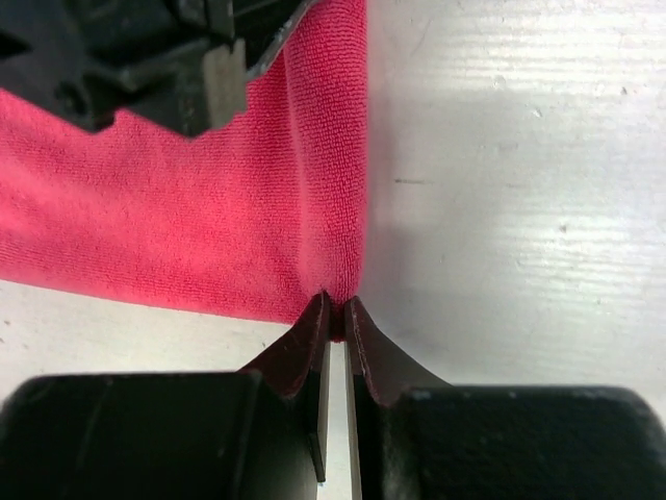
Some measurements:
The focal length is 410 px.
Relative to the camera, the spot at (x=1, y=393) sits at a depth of 24 cm.
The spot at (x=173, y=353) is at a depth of 20 cm.
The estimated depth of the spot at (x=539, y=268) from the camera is 14 cm.
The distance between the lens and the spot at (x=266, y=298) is 16 cm.
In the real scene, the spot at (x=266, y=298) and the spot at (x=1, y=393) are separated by 20 cm, point to point.
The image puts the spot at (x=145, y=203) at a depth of 17 cm.
